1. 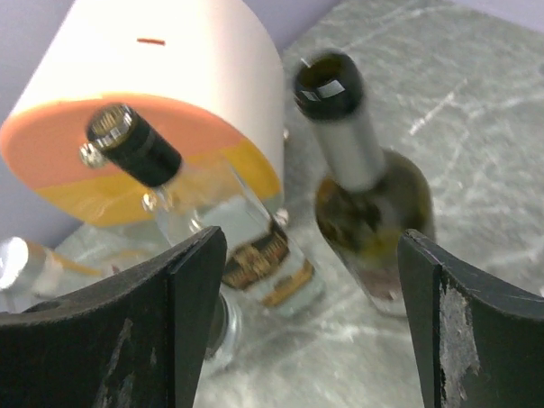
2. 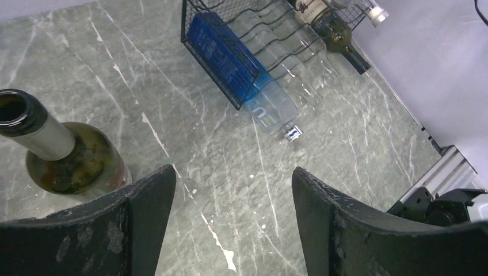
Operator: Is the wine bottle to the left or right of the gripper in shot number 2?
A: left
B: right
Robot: A
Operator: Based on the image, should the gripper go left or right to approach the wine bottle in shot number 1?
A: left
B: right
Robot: B
